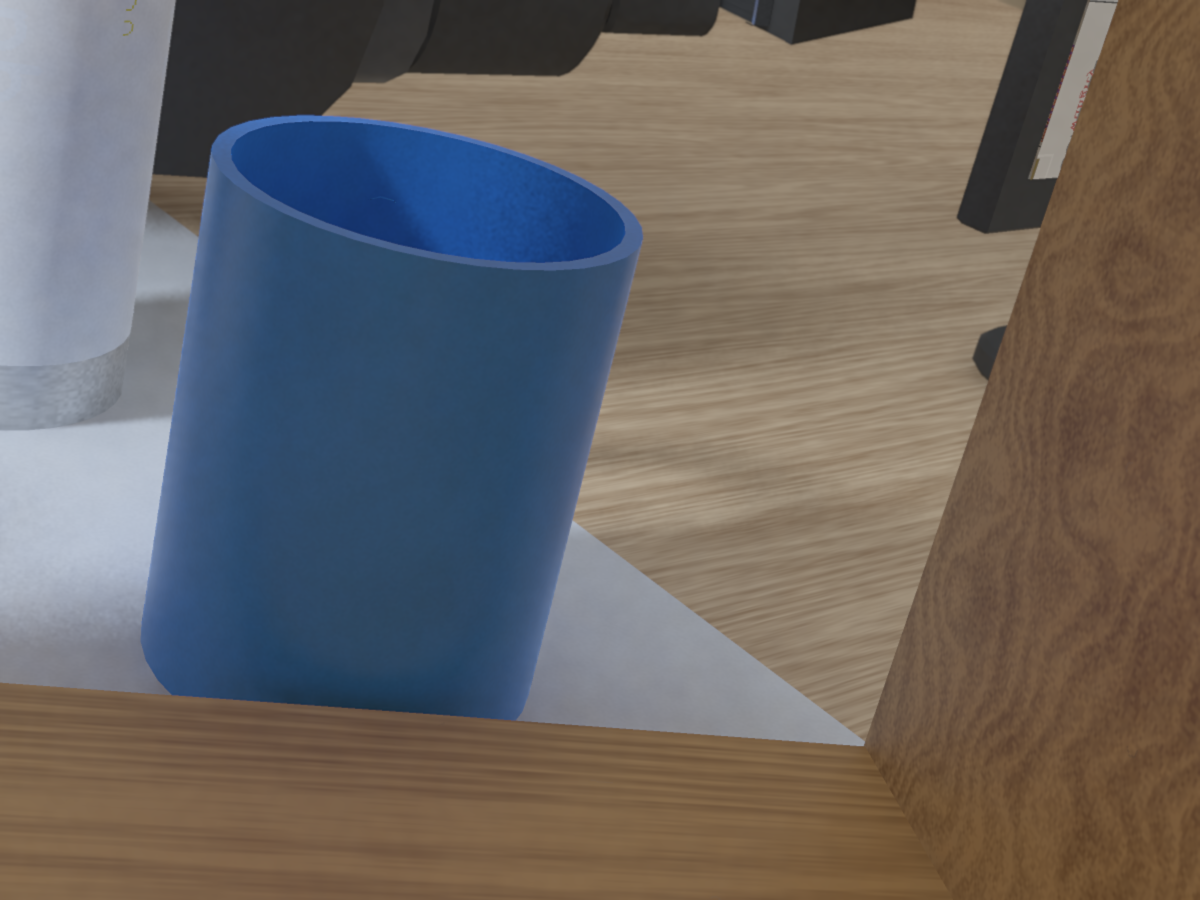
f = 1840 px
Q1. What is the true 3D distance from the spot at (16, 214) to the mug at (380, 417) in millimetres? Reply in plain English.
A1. Measured in 3D, the distance from the spot at (16, 214) to the mug at (380, 417) is 127 mm.

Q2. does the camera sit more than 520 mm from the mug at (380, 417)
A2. No.

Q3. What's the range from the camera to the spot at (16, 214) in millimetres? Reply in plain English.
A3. Looking through the camera, the spot at (16, 214) is about 367 mm away.

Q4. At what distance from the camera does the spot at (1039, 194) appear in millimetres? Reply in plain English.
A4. From the lens, the spot at (1039, 194) is about 382 mm away.

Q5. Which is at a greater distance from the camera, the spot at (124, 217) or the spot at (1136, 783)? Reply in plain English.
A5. Seen from the camera, of the spot at (124, 217) and the spot at (1136, 783) the further one is the spot at (124, 217).

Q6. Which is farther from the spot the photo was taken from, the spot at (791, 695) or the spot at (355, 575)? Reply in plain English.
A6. Comparing how far the spot at (791, 695) and the spot at (355, 575) are from the camera, the farther is the spot at (791, 695).

